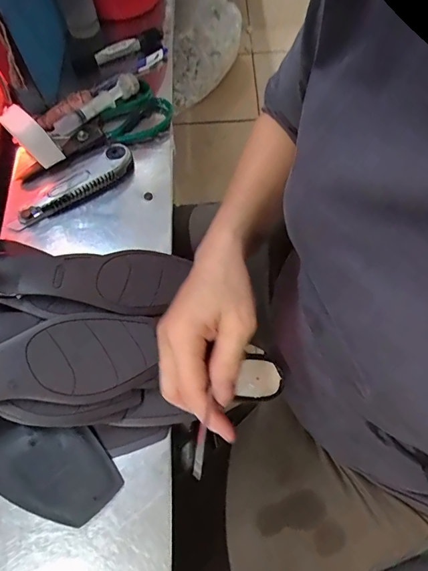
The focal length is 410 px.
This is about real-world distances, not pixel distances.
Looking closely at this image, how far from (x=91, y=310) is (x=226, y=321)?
149 millimetres

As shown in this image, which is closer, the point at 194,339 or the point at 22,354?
the point at 194,339

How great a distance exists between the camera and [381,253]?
234mm

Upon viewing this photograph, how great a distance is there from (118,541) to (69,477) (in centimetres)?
6.6

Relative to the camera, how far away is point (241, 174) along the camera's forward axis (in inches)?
15.60

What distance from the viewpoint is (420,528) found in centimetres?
41.0

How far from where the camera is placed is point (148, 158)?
1.702 feet

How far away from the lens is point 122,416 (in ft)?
1.182

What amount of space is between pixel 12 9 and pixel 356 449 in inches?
22.79

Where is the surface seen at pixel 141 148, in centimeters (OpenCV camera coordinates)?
(-9.3, -17.6, 52.3)

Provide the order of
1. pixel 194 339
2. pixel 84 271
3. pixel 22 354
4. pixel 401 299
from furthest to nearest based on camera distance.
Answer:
pixel 84 271, pixel 22 354, pixel 194 339, pixel 401 299

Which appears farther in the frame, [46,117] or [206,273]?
[46,117]

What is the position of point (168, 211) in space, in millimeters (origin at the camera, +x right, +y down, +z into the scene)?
(-54, -88, 486)

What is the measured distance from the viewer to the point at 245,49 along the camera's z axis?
74.93 inches

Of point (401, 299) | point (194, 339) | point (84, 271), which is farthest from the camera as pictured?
point (84, 271)

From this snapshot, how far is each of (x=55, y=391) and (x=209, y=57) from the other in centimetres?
162.1

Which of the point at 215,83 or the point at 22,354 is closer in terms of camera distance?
the point at 22,354

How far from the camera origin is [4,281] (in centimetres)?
36.6

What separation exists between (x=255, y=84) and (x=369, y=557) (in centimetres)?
186.6

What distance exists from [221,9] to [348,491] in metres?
1.775

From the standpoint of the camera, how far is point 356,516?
40.9cm

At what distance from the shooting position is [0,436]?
0.364 meters

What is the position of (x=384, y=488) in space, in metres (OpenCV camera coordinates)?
(0.174, 0.207, 0.416)
